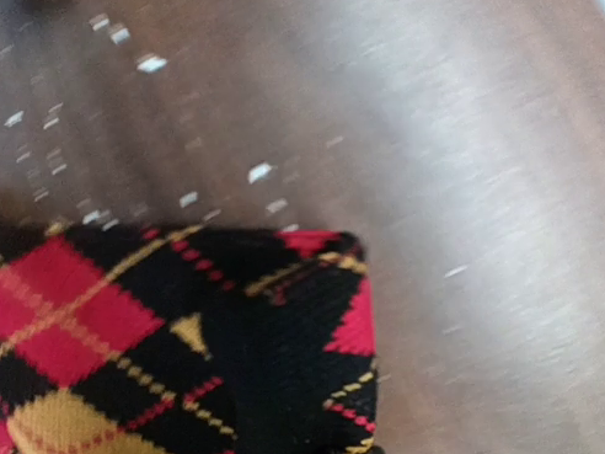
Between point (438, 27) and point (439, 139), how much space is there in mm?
28

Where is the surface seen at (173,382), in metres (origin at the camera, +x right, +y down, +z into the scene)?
(-0.030, 0.035, 0.089)

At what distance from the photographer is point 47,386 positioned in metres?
0.09

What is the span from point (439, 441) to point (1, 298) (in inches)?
4.70

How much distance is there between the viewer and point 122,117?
95 millimetres

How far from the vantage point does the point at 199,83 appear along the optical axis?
0.304 ft

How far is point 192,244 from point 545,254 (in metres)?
0.08

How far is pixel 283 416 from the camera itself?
0.268ft

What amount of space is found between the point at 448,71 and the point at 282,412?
0.277ft

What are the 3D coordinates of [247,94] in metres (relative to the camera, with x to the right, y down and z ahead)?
(-0.013, -0.030, 0.092)

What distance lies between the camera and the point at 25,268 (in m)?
0.09

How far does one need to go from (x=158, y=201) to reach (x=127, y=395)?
47mm

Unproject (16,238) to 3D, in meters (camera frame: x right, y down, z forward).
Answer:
(-0.074, 0.002, 0.090)

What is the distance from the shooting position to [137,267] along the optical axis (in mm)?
88

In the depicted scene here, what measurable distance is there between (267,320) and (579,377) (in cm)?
8.4

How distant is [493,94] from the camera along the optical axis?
0.09 meters

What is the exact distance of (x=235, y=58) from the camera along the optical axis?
0.09 metres

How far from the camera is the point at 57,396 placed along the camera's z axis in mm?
88
